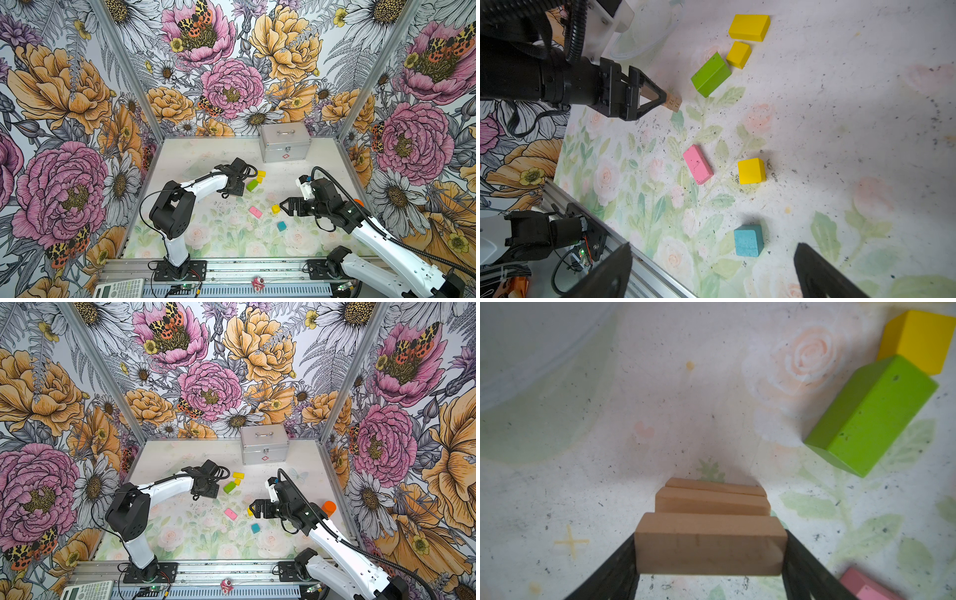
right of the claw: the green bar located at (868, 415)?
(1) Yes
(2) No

(1) Yes

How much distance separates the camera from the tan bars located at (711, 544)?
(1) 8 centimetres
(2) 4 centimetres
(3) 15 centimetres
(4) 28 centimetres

(1) 8 centimetres

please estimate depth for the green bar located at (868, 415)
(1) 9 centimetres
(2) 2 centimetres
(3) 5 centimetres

(1) 9 centimetres

